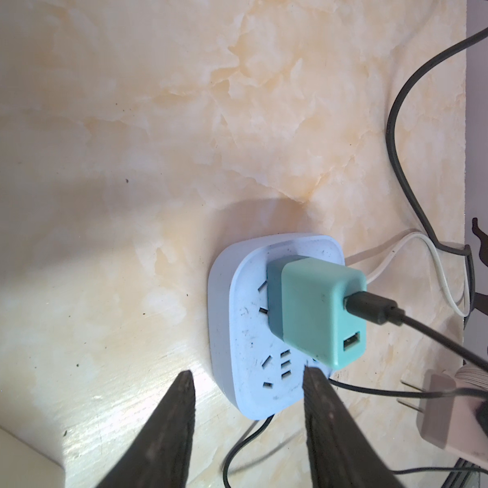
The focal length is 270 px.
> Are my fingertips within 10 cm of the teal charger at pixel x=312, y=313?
Yes.
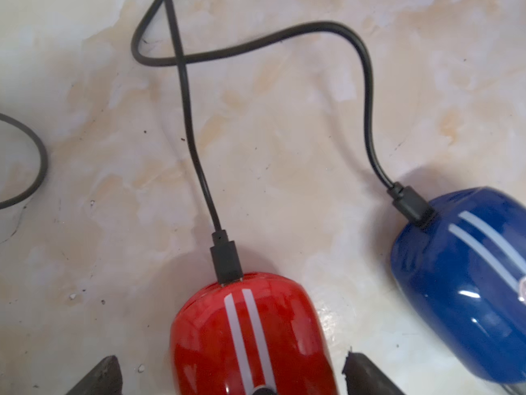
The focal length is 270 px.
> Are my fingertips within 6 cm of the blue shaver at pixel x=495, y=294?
No.
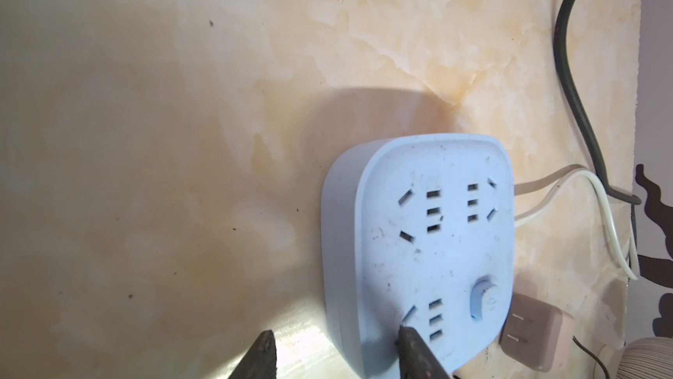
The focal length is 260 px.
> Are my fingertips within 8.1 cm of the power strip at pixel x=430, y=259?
Yes.
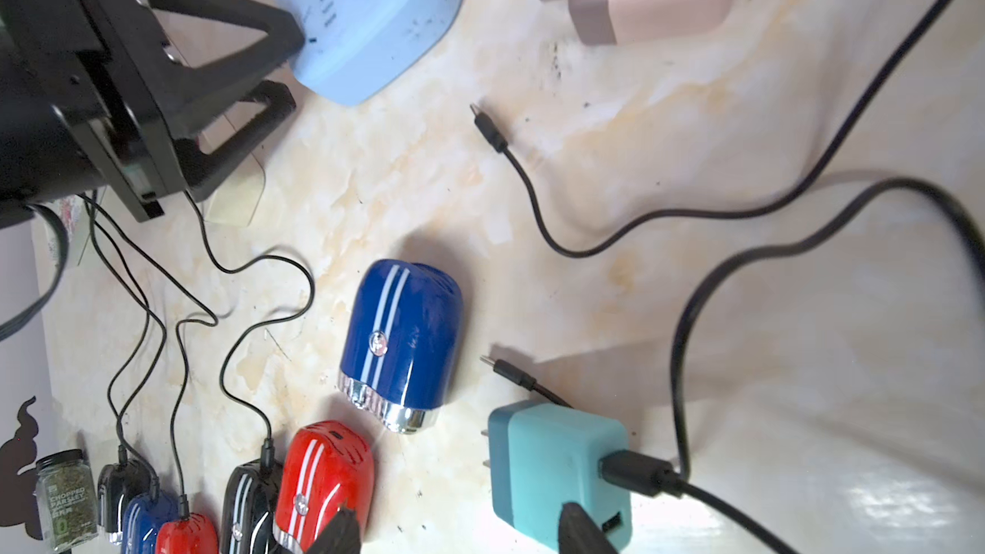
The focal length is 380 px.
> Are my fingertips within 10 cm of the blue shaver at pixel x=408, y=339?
Yes.
